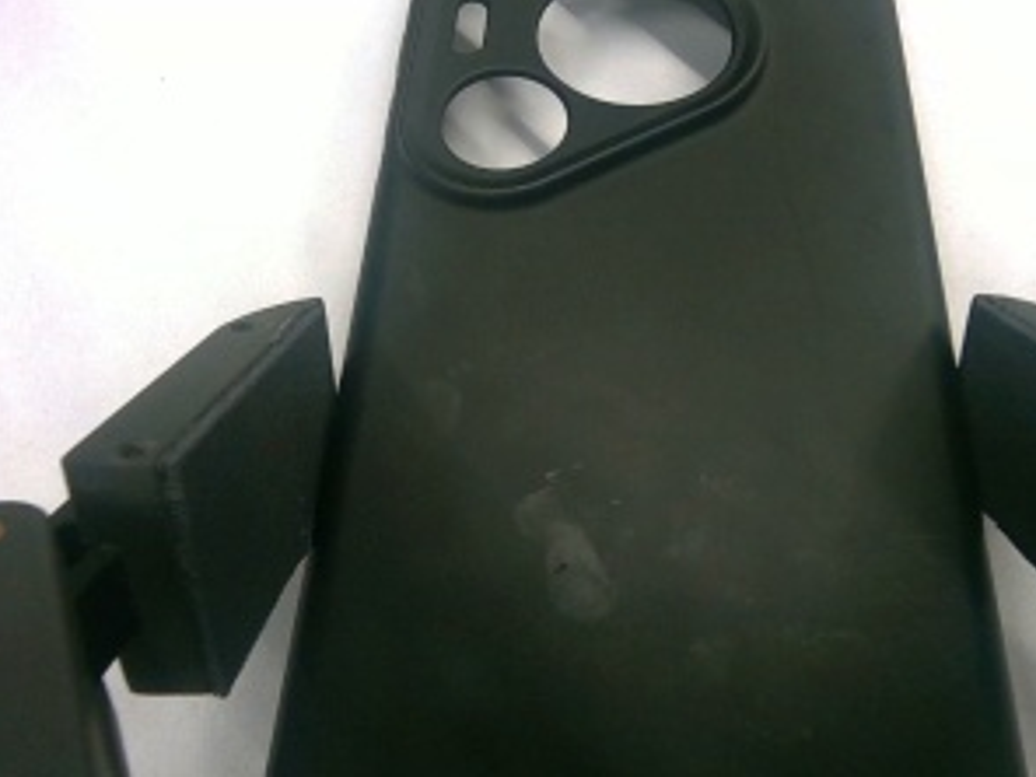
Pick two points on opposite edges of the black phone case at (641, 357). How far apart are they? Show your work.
Actual size: about 6.9 cm
Opposite edges: (348, 357), (950, 357)
Size in pixels = 950 - 348 = 602 px
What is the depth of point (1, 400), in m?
0.101
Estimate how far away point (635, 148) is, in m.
0.096
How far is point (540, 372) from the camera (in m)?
0.084
